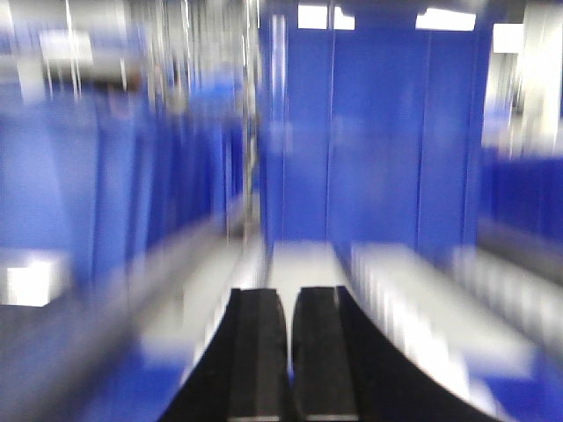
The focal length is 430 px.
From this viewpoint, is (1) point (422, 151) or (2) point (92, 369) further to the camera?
(1) point (422, 151)

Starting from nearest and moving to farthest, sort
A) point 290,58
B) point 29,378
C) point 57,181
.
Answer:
point 29,378 < point 57,181 < point 290,58

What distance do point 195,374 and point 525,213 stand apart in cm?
84.0

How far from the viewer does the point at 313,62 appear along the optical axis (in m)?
0.618

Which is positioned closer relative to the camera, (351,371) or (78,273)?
(351,371)

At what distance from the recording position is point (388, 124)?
62.3 cm

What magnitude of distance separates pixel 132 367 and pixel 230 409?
0.287 m

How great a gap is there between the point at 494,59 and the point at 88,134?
0.542 metres

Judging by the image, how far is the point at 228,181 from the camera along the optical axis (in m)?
0.935

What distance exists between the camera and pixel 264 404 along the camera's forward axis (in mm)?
69

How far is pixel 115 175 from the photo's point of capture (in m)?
0.428

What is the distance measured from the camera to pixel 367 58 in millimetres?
621

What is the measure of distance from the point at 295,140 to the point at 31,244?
35.3cm

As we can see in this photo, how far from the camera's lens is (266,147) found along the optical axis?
24.69 inches

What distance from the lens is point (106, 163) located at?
42.5 centimetres

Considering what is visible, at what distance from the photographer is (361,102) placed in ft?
2.035

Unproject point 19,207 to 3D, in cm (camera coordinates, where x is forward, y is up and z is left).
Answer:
(42.0, -1.2, 25.2)

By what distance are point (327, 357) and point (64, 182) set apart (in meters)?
0.403

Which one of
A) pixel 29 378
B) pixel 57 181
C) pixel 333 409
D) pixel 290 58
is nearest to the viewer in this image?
pixel 333 409

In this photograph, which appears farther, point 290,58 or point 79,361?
point 290,58

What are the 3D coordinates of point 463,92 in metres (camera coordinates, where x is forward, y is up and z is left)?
(0.623, 0.147, -0.259)

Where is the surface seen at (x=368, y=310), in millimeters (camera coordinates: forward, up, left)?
(456, -121, -91)

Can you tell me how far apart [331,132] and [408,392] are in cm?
56.5
